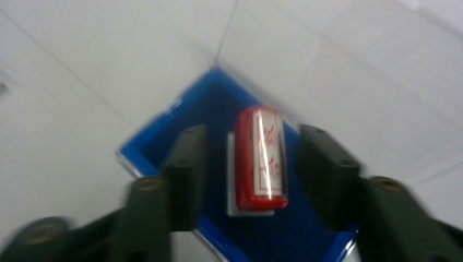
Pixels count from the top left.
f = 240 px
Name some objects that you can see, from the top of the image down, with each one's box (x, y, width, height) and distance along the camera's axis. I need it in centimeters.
1. blue tray: [120, 69, 236, 193], 13.2 cm
2. red can: [235, 106, 53, 105], 10.9 cm

